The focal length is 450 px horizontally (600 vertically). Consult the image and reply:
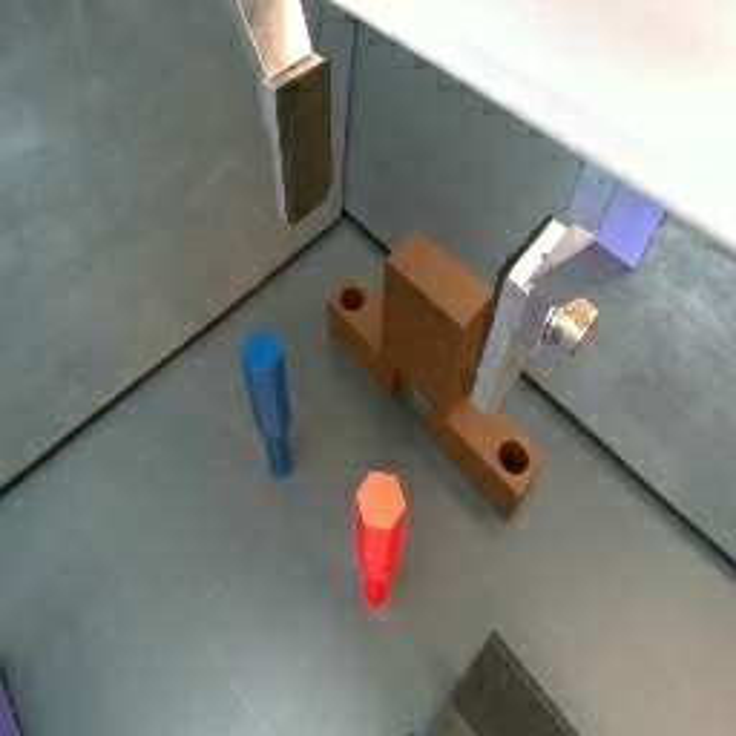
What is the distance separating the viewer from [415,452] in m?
0.33

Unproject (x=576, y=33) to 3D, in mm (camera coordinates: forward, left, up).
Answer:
(64, -31, 36)

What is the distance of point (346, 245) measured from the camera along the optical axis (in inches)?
16.88

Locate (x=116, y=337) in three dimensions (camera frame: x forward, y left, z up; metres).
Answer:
(0.338, 0.183, 0.019)

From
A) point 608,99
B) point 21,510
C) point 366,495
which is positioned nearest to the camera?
point 608,99

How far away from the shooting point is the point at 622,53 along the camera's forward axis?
0.201ft

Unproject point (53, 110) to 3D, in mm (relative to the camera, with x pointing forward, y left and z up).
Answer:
(310, 213, 136)

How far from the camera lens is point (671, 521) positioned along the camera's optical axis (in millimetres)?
303

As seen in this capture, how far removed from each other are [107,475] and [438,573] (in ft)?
0.77

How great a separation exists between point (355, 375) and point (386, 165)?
0.15 metres

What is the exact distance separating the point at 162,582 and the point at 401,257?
214 mm

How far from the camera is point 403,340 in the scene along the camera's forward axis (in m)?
0.30

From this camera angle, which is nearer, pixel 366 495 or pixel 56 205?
pixel 366 495

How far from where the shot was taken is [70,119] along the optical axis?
1.035 feet

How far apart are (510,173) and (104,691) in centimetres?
36.8

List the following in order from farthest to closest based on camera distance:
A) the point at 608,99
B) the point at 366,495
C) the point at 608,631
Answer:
the point at 608,631 > the point at 366,495 > the point at 608,99

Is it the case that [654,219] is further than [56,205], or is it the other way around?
[56,205]

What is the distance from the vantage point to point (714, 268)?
0.29m

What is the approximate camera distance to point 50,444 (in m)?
0.32

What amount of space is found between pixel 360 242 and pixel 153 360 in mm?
200

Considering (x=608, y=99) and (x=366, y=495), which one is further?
(x=366, y=495)

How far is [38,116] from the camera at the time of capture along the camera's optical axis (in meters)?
0.31

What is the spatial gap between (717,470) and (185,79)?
0.43 m
